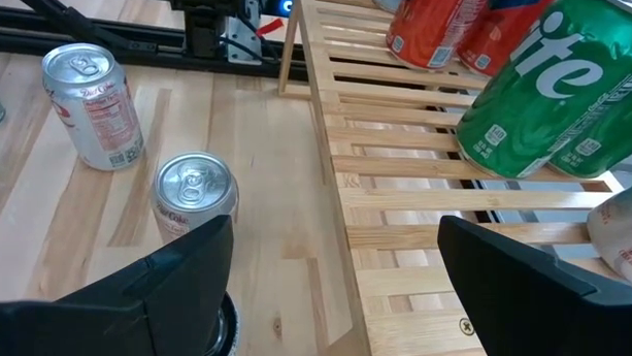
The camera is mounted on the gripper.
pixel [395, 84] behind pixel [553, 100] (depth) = 115 mm.
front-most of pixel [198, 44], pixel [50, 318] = Pixel [50, 318].
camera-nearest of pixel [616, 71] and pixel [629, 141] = Pixel [616, 71].
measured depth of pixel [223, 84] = 493 mm.
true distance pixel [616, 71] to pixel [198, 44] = 460 mm.
